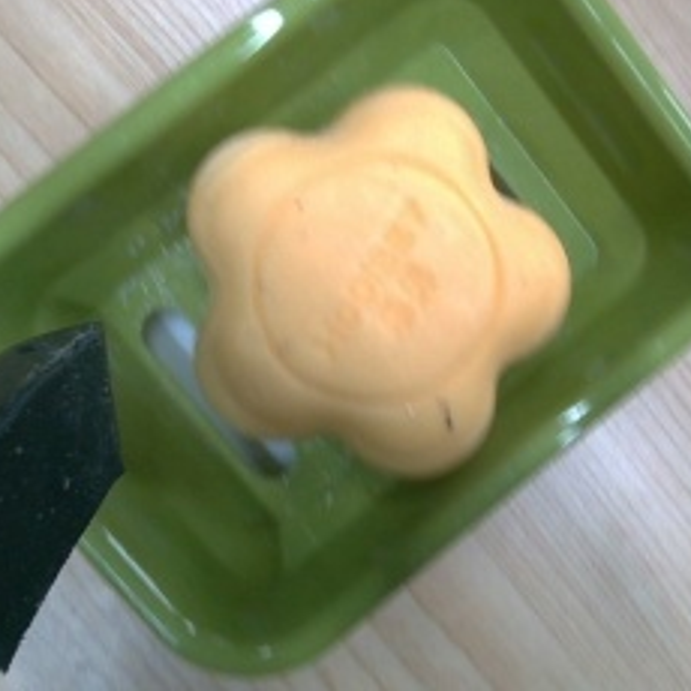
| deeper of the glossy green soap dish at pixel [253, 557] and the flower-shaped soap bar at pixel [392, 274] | The glossy green soap dish. |
